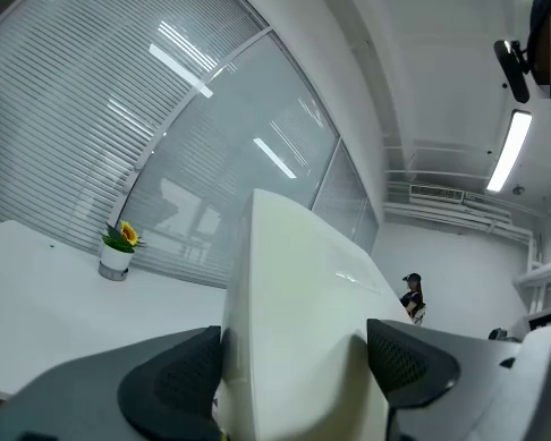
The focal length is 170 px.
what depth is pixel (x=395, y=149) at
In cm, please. 244.0 cm, roughly.
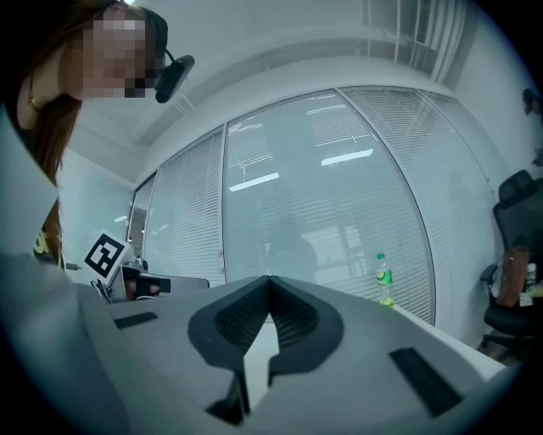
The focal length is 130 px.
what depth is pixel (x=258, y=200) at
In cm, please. 73.2 cm, roughly.
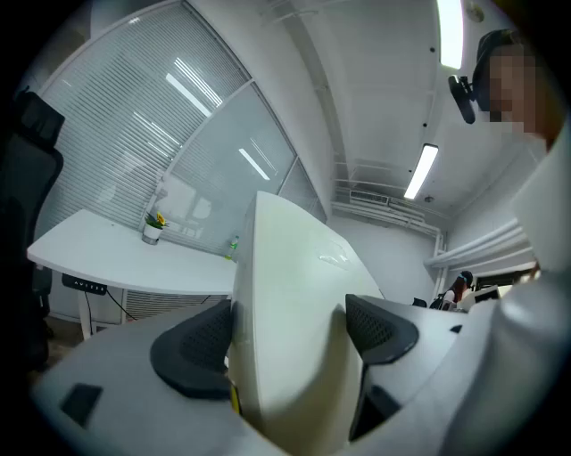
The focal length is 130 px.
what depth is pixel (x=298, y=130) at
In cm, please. 159.9 cm, roughly.
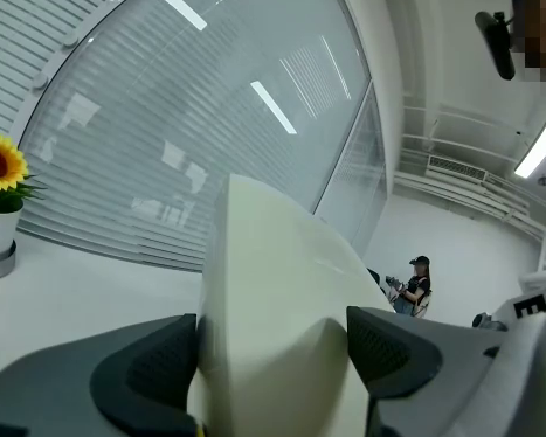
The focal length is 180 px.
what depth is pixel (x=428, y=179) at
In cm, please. 226.7 cm, roughly.
